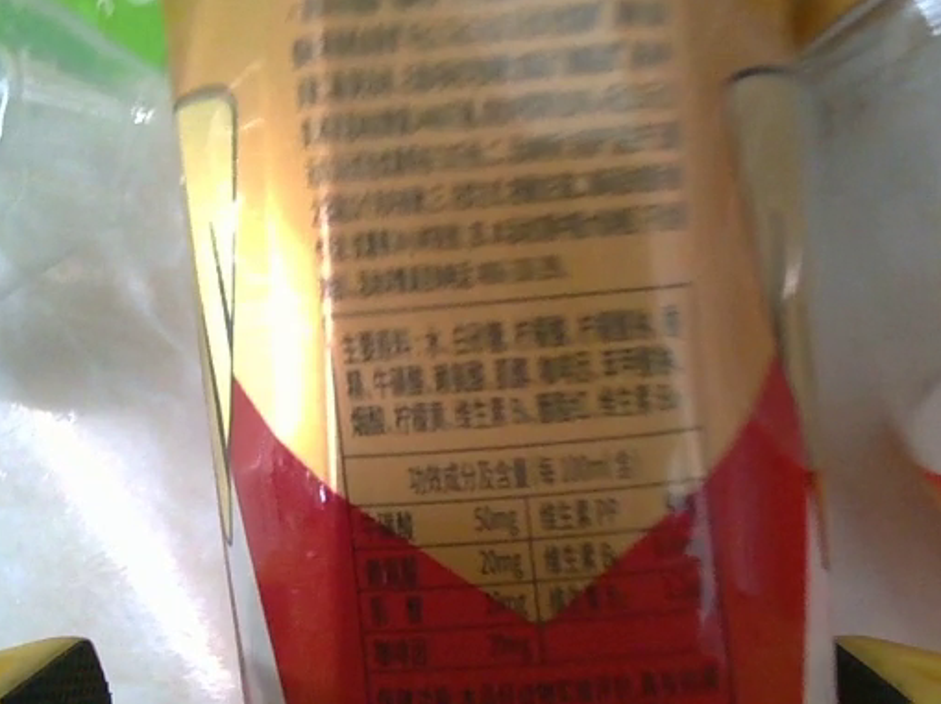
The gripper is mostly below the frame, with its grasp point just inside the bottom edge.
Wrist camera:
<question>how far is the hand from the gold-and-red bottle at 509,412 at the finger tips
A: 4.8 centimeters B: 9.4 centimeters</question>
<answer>A</answer>
